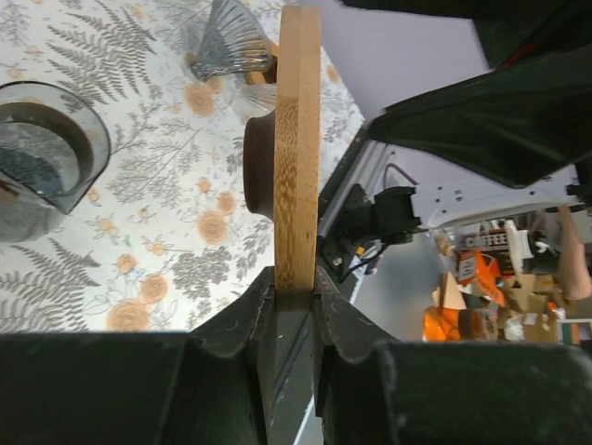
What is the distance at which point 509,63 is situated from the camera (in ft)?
0.580

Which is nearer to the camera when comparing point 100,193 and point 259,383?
point 259,383

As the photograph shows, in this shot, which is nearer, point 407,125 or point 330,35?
point 407,125

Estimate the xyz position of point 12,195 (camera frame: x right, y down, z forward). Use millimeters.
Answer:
(-186, -18, 235)

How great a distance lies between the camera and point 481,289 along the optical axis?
39.16 inches

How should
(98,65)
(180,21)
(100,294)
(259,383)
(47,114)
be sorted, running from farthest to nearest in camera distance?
(180,21), (98,65), (100,294), (47,114), (259,383)

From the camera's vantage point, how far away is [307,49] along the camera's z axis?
99mm

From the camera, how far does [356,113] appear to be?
0.792m

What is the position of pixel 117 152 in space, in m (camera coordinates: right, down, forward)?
(-0.191, -0.075, 0.386)

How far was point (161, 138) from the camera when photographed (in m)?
0.428

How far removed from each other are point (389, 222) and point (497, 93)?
0.459 meters

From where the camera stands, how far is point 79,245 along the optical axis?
340mm

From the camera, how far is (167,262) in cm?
40.2

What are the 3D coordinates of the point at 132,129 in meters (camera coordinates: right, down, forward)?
(-0.183, -0.103, 0.404)

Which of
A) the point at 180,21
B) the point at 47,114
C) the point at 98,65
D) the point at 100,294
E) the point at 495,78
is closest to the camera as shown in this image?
the point at 495,78

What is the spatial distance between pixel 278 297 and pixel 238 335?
0.122ft

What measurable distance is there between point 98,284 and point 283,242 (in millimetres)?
311

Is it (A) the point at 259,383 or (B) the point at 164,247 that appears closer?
(A) the point at 259,383

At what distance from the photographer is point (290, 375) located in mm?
493

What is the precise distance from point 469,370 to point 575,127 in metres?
0.147

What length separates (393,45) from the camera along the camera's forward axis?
723mm

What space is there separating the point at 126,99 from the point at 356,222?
0.396 metres

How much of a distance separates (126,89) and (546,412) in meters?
0.465
